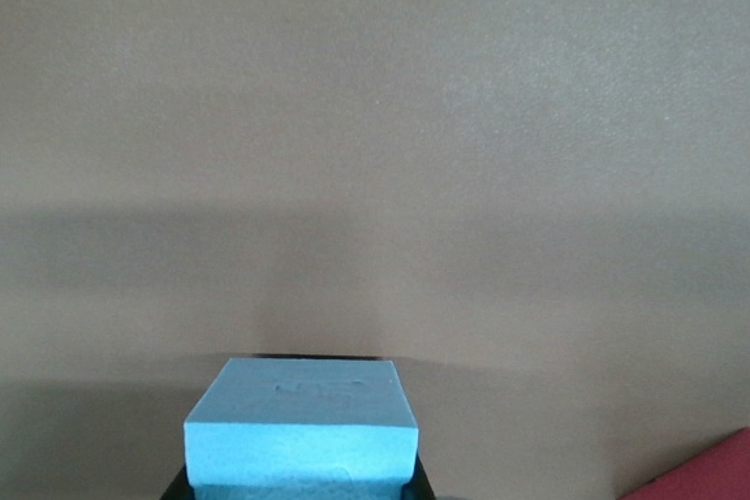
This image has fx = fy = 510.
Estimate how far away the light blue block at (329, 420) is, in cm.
12.9
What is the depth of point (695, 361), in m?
0.187
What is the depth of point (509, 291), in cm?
18.3
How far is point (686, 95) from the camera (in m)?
0.164
